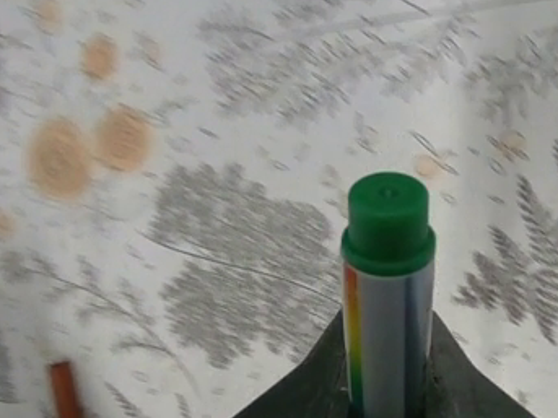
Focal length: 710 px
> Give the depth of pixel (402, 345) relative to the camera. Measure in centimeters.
Looks like 9 centimeters.
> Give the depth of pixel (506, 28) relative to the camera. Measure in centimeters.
Looks like 24 centimeters.
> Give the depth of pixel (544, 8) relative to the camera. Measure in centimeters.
Looks like 24 centimeters.
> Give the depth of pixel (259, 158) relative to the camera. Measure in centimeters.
Looks like 30 centimeters.
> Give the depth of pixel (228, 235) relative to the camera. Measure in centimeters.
Looks like 31 centimeters.
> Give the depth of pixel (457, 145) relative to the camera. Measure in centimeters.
Looks like 26 centimeters.
